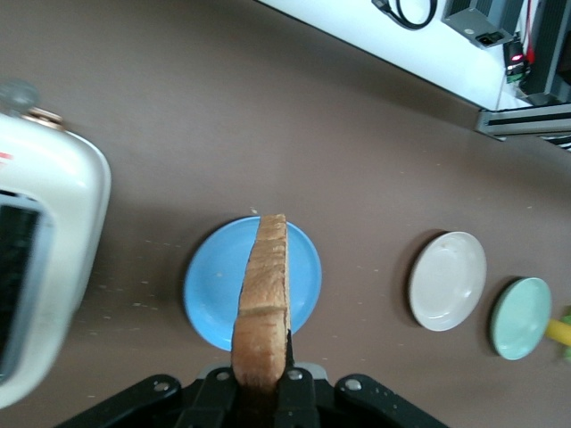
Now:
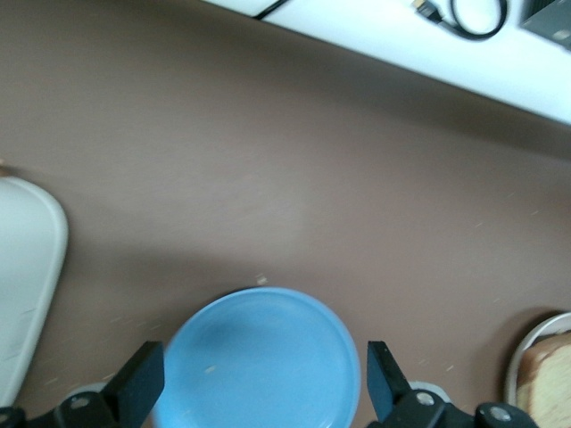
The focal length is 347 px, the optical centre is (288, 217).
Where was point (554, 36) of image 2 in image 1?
[464, 31]
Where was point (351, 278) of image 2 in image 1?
[315, 209]
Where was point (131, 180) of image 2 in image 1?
[155, 133]
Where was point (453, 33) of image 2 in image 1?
[397, 22]
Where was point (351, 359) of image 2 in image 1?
[316, 264]
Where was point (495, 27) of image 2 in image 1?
[426, 20]
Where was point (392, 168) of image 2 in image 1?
[347, 129]
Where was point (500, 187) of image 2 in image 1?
[418, 145]
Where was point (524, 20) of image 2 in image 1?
[445, 17]
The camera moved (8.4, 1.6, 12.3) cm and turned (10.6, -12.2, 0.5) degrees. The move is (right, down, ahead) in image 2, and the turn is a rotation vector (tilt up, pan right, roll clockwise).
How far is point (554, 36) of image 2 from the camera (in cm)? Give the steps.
Match in image 1: (464, 31)
Lens distortion: small
Without the rotation = (464, 31) rotated by (-10.6, 12.2, -0.5) degrees = (548, 86)
Shift in y = 86 - 36 = 50 px
Pixels from centre = 86 - 217 = -131 px
Depth = (focal length * move down - pixels from centre * move ahead) / shift = (347 * 1.6 - (-131) * 12.3) / 50 = (555.2 - (-1611.3)) / 50 = 2166.5 / 50 = 43.3 cm
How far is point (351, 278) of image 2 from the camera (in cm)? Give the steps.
Match in image 1: (315, 209)
Lens distortion: small
Without the rotation = (315, 209) rotated by (-10.6, 12.2, -0.5) degrees = (393, 274)
Shift in x = 393 - 351 = 42 px
Pixels from centre = 393 - 288 = 105 px
Depth = (focal length * move right - pixels from centre * move ahead) / shift = (347 * 8.4 - 105 * 12.3) / 42 = (2914.8 - 1291.5) / 42 = 1623.3 / 42 = 38.6 cm
